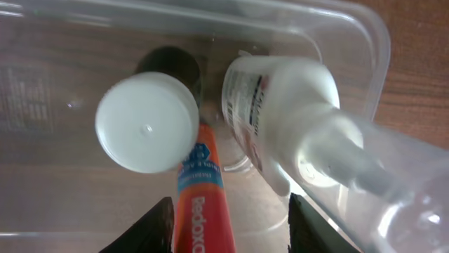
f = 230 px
sideways offset of the orange tube at column 204, row 200 from fingertips: 7 mm to the left
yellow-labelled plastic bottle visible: NO
white spray bottle pixel: column 295, row 119
pixel of the white cap: column 148, row 130
